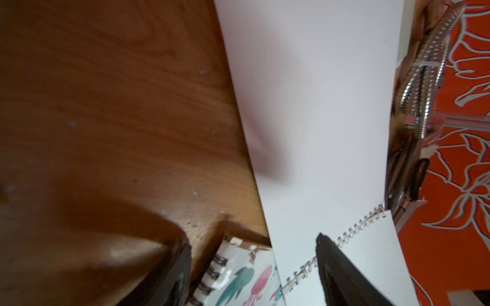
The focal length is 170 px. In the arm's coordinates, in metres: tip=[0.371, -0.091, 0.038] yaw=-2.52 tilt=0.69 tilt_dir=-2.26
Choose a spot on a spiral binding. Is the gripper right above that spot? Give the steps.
Spiral binding: pixel (376, 214)
Where the gripper would land: (226, 224)
Error right in the picture ~ 0.226 m
Error up in the picture ~ -0.081 m (as if seen from straight overhead; perspective puts the point's pixel above the landing spot)
Picture right, in the arm's axes = (cos(yaw), sin(yaw)) = (cos(-2.52), sin(-2.52)) = (-0.813, -0.582)
Picture up, in the arm's axes = (-sin(yaw), cos(yaw)) = (0.582, -0.813)
Move = error right * picture right + error up * picture up = 0.226 * (-0.813, -0.582) + (-0.081) * (0.582, -0.813) = (-0.231, -0.066) m
Target = tip + move = (0.371, -0.091) + (-0.231, -0.066) = (0.140, -0.157) m
Distance to move = sqrt((-0.231)**2 + (-0.066)**2) = 0.240 m
Lined up (within 0.02 m)? 0.240 >= 0.02, so no
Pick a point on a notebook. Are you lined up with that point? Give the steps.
Notebook: pixel (312, 52)
Where the gripper would land: (226, 224)
Error right in the picture ~ 0.059 m
Error up in the picture ~ 0.098 m
Picture right, in the arm's axes = (cos(yaw), sin(yaw)) = (cos(-2.52), sin(-2.52)) = (-0.813, -0.582)
Picture up, in the arm's axes = (-sin(yaw), cos(yaw)) = (0.582, -0.813)
Move = error right * picture right + error up * picture up = 0.059 * (-0.813, -0.582) + 0.098 * (0.582, -0.813) = (0.009, -0.114) m
Target = tip + move = (0.371, -0.091) + (0.009, -0.114) = (0.380, -0.205) m
Distance to move = sqrt(0.009**2 + (-0.114)**2) = 0.114 m
Lined up (within 0.02 m)? 0.114 >= 0.02, so no
